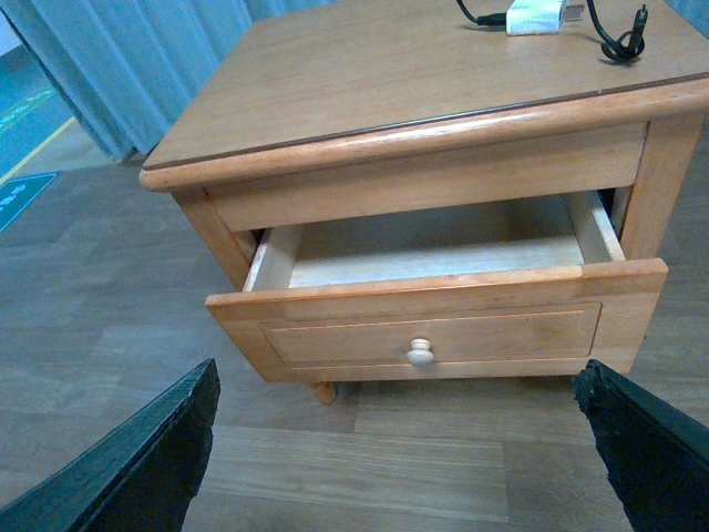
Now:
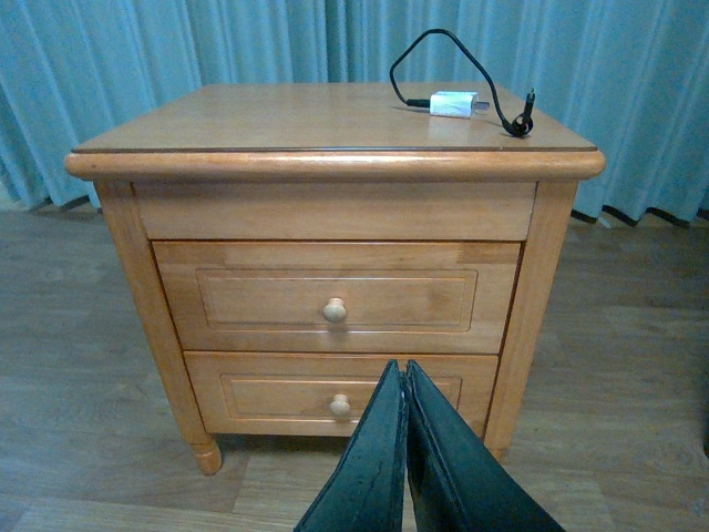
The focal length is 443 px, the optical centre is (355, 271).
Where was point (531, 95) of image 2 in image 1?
[642, 14]
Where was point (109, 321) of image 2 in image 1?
[215, 264]
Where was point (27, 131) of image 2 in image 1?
[99, 85]
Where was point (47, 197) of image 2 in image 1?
[133, 147]
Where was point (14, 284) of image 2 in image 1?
[131, 237]
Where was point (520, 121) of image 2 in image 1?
[626, 43]
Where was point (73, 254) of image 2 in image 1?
[170, 199]
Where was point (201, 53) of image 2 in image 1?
out of view
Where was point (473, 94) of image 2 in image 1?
[561, 2]
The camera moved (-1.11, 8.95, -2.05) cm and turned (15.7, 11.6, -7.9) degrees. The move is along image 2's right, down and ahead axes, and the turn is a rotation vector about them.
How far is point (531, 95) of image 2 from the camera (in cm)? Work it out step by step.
Match in image 1: (642, 14)
Lens distortion: small
Without the rotation = (642, 14) rotated by (-15.7, -11.6, 7.9) degrees = (527, 201)
Disparity in y = 201 - 95 = 106 px
Pixels from centre = 201 - 271 = -70 px
Depth = (focal length * move down - pixels from centre * move ahead) / disparity = (443 * 8.95 - (-70) * (-2.05)) / 106 = (3964.85 - 143.5) / 106 = 3821.35 / 106 = 36.1 cm
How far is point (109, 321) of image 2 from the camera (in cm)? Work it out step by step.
Match in image 1: (215, 264)
Lens distortion: small
Without the rotation = (215, 264) rotated by (-15.7, -11.6, 7.9) degrees = (96, 364)
Disparity in y = 364 - 321 = 43 px
Pixels from centre = 364 - 271 = 93 px
Depth = (focal length * move down - pixels from centre * move ahead) / disparity = (443 * 8.95 - 93 * (-2.05)) / 43 = (3964.85 - (-190.65)) / 43 = 4155.5 / 43 = 96.6 cm
